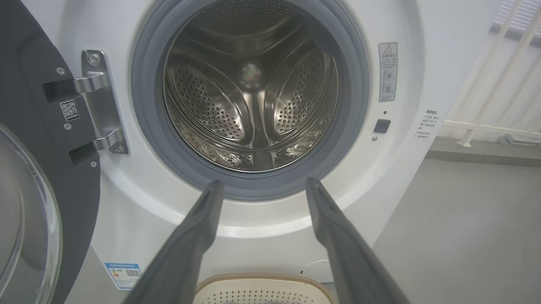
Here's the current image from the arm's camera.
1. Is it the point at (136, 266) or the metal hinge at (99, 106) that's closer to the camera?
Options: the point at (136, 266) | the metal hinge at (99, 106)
the metal hinge at (99, 106)
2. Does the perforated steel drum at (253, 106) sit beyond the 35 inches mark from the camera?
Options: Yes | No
No
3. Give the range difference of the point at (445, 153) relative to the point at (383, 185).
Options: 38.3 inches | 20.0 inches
38.3 inches
